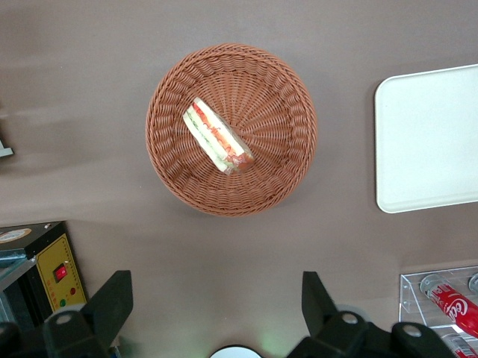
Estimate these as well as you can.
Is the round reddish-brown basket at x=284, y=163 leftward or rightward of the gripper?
Right for the round reddish-brown basket.
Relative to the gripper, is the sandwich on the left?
yes
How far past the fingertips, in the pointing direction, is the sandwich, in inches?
11.9 inches more.
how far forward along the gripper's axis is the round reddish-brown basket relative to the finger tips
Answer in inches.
Roughly 15.3 inches ahead of the tips.
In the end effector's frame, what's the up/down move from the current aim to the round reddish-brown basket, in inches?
I'd say 1.0 inches up.
